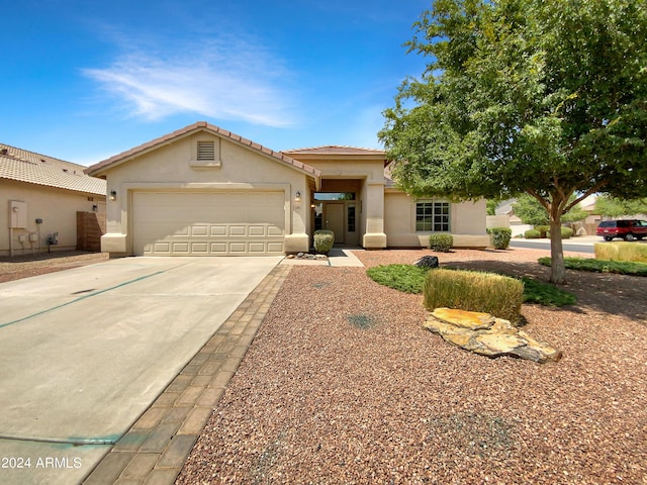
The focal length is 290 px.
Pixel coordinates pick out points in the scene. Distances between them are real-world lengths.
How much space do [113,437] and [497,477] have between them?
2.58m

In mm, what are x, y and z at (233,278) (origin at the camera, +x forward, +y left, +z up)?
(7145, 2265, -898)

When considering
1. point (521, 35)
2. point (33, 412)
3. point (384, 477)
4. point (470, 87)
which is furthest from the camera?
point (470, 87)

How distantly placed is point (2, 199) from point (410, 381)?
1654cm

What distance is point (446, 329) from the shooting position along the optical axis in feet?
12.4

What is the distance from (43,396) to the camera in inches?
97.5

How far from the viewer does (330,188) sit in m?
16.1

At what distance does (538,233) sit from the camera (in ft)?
90.9

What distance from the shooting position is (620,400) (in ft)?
8.21

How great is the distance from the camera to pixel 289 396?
251cm

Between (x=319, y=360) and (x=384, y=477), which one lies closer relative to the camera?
(x=384, y=477)

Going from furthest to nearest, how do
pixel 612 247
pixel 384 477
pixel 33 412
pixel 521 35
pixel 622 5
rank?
1. pixel 612 247
2. pixel 521 35
3. pixel 622 5
4. pixel 33 412
5. pixel 384 477

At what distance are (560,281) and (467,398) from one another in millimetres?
6176

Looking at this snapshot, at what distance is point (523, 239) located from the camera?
2723 cm

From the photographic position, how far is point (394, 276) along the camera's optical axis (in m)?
7.02

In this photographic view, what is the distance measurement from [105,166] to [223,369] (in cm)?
1073

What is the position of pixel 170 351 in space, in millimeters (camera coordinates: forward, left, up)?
(3324, 1784, -1266)

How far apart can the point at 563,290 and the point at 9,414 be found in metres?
8.76

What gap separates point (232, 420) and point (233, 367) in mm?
812

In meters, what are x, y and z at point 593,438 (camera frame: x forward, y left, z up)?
(2.06, -1.95, -1.41)

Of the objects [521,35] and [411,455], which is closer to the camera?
[411,455]

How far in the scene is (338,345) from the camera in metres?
3.50

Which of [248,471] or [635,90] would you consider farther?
[635,90]
